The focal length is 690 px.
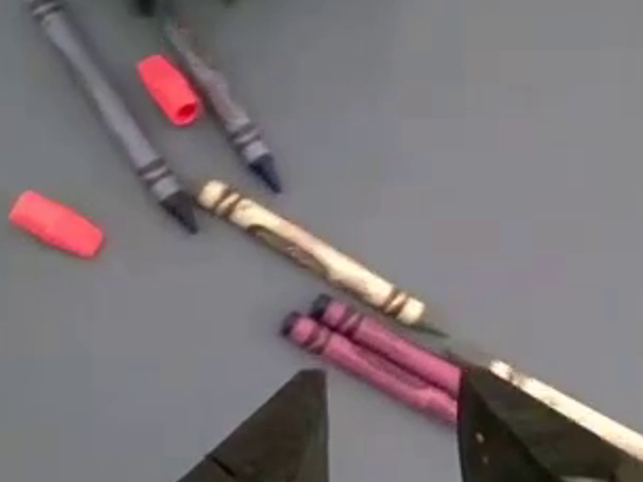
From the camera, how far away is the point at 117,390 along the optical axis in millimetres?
198

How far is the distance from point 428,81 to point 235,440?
18.7cm

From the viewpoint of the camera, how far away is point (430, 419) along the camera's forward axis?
0.215 metres

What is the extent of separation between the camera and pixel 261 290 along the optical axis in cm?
21.4

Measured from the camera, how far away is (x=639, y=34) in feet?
0.871

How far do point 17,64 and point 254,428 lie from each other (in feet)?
0.575

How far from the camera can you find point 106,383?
19.8 cm

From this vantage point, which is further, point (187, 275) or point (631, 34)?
point (631, 34)

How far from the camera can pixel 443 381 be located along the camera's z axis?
0.699 ft

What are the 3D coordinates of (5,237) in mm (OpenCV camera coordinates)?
(-92, -1, 202)

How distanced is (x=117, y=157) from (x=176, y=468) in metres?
0.096

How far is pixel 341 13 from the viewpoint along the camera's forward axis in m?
0.242

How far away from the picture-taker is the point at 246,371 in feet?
0.679

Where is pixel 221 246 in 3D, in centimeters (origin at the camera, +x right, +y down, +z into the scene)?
(-3.1, 0.2, 21.5)

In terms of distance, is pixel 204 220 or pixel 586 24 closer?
pixel 204 220

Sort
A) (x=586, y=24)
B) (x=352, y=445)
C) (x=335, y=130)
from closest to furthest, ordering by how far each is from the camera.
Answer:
(x=352, y=445) → (x=335, y=130) → (x=586, y=24)

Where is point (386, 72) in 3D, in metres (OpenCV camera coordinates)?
(0.022, -0.057, 0.240)

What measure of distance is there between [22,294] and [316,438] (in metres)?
0.145

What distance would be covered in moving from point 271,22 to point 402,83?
48 mm

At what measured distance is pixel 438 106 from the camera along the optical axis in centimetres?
24.1

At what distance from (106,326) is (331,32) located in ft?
0.400

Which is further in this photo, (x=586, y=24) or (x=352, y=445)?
(x=586, y=24)

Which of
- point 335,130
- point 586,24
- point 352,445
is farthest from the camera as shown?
point 586,24
